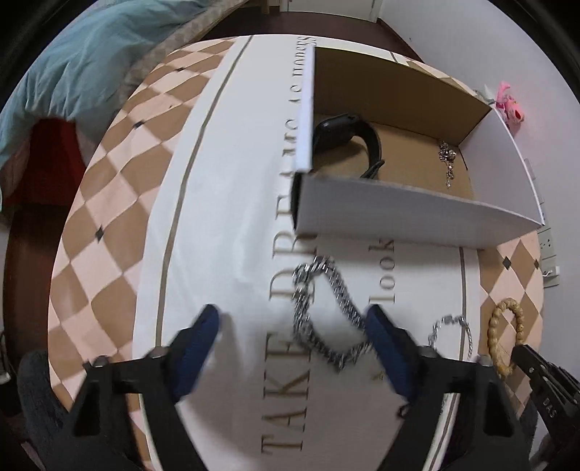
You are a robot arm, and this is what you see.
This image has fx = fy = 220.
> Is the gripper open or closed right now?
The gripper is open, with a wide gap between its two dark fingers.
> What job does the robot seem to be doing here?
It seems to be picking up small pieces of jewelry from the tabletop, probably to put them in the open box.
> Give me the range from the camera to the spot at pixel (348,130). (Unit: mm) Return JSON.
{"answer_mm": 140}
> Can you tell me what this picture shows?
Two dark gripper fingers reach over a small white table with printed lettering and a checkered border, where silver chains lie near an open white box with a brown interior that holds a curved black item and a small silvery piece.
